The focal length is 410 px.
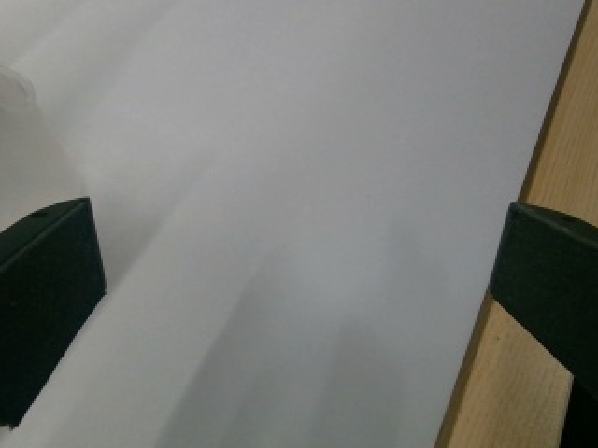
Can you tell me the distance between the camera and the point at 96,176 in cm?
17.9

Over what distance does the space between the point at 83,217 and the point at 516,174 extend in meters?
0.156

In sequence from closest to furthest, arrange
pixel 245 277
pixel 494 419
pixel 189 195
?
pixel 494 419 → pixel 245 277 → pixel 189 195

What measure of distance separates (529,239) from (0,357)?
3.80 inches

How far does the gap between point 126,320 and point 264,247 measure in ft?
0.186

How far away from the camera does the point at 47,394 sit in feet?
0.422

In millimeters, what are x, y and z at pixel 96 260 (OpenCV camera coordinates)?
(-45, 8, 86)

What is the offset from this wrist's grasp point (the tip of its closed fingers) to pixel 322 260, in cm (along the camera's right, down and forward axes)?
(0.7, 1.1, 3.8)

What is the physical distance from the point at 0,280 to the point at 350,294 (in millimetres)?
106

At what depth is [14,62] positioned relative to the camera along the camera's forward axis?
233 mm

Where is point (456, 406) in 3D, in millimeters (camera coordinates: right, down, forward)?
(47, 55, 124)

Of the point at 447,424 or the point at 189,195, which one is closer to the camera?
the point at 447,424

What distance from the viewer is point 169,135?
0.189 meters

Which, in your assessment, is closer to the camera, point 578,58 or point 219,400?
point 219,400

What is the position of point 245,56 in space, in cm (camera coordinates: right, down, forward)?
(-2.9, -9.0, 21.8)

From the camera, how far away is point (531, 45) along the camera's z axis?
0.673 feet

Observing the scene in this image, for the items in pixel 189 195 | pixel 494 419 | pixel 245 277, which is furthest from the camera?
pixel 189 195

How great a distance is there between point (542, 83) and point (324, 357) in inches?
6.28

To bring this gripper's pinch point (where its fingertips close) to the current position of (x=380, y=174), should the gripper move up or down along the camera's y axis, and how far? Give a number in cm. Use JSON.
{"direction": "up", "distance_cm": 2.2}

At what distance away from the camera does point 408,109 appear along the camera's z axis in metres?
0.188

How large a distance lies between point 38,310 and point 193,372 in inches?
2.82

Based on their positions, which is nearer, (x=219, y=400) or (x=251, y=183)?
(x=219, y=400)

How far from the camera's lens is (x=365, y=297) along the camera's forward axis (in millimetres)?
141

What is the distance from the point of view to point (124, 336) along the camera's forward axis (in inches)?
5.43

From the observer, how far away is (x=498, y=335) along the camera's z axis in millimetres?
134

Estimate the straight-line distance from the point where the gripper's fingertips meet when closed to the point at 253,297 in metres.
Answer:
0.043

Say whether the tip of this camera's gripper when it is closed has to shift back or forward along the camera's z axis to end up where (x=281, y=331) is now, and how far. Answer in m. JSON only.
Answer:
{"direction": "forward", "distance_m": 0.024}
